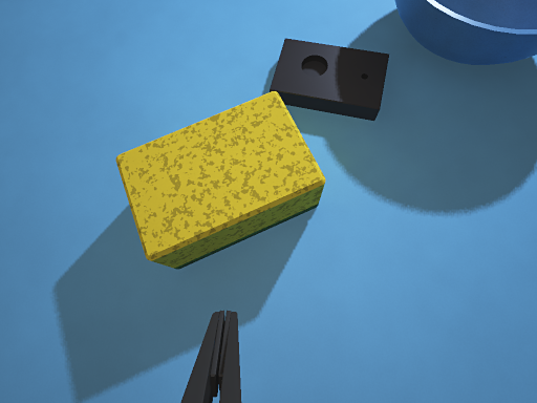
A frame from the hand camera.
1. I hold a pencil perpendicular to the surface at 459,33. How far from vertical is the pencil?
83°
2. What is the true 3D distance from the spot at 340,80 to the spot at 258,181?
9.8 centimetres
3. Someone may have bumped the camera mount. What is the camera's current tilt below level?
71°
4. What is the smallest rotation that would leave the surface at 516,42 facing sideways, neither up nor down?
6°
